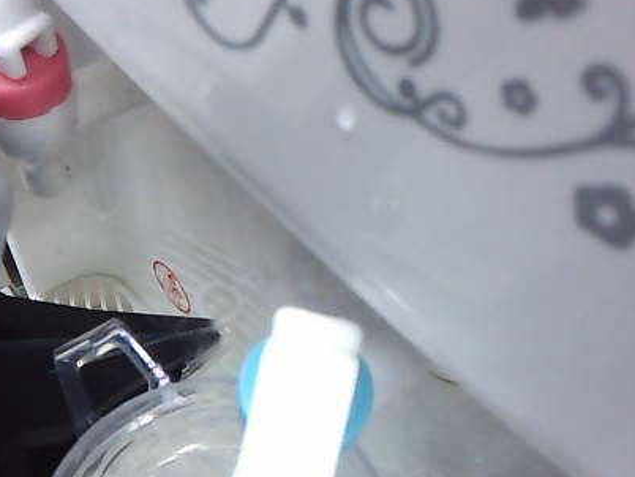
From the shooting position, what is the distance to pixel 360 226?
88mm

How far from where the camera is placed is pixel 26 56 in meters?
0.160

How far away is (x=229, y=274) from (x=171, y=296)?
0.070 meters

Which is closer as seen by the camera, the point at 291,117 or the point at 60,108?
the point at 291,117

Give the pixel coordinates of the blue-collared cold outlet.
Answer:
(256, 381)

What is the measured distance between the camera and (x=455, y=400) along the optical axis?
0.566ft

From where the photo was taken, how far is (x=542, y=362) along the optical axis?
0.076 metres

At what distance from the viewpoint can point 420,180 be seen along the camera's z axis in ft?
0.251

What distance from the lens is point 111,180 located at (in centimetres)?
29.2

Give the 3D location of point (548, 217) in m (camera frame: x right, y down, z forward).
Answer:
(0.021, -0.002, 0.066)

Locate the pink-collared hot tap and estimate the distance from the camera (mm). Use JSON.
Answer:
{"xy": [8, 84], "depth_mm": 161}

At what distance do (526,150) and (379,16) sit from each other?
1.9 cm

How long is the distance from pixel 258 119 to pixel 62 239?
0.868ft

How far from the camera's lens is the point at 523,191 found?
67 millimetres

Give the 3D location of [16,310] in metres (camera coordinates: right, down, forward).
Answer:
(-0.078, 0.019, 0.183)

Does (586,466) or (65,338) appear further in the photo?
(65,338)

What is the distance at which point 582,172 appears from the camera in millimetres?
61

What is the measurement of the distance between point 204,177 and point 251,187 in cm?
12.2

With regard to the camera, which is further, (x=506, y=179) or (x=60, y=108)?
(x=60, y=108)
